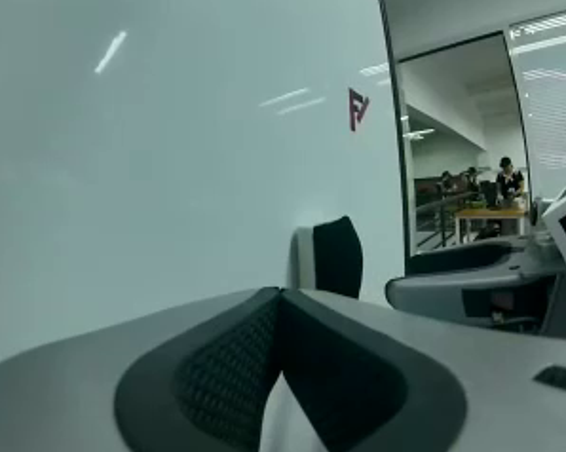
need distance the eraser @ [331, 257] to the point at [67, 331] 20.5 centimeters
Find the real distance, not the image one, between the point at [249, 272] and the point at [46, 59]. 20.2 centimeters
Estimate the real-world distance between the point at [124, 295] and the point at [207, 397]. 11.5 centimeters
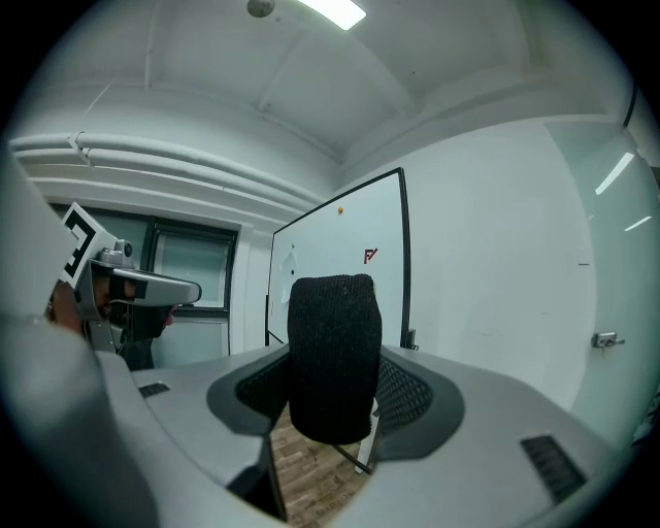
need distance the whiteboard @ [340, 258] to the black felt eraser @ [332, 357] 61.4 centimeters
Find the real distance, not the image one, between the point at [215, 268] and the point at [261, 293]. 60.8 centimeters
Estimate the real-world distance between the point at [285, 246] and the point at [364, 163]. 156.5 centimeters
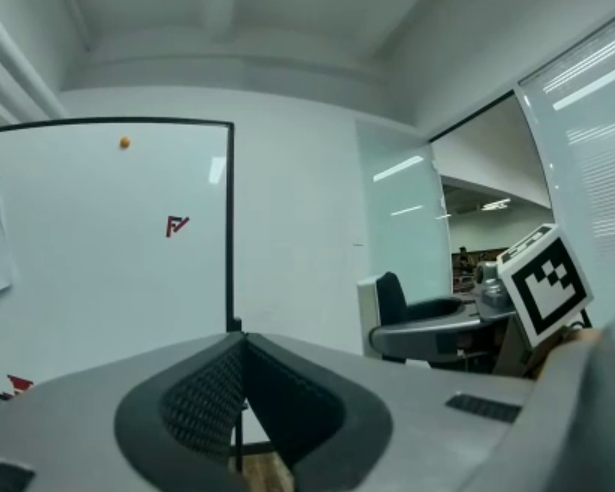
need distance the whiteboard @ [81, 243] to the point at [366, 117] 212.6 centimeters
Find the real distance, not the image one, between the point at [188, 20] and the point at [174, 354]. 251.7 centimeters
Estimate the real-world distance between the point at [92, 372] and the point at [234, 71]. 211.0 centimeters
